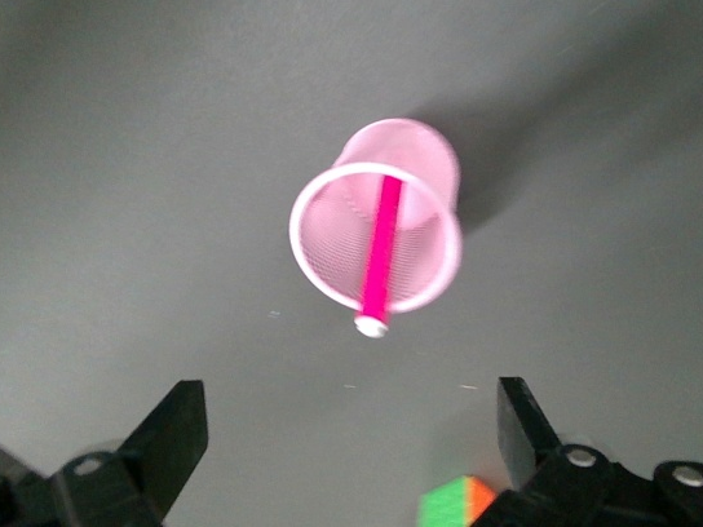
sideways move to the magenta-pink marker at (381,252) - 0.8 centimeters right
the magenta-pink marker at (381,252) forward distance from tips along the gripper's axis - 11.6 centimeters
Own-frame vertical TCP shift toward the magenta-pink marker at (381,252) - up
